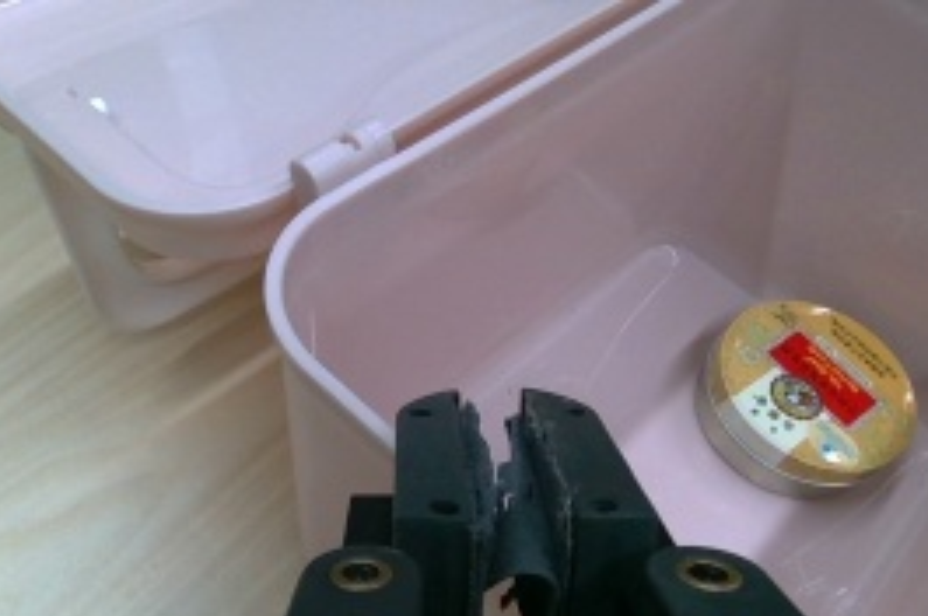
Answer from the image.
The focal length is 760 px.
true width of the round tin: 6.8 centimetres
the box seen at x=887, y=162 distance from viewpoint: 24.0 centimetres
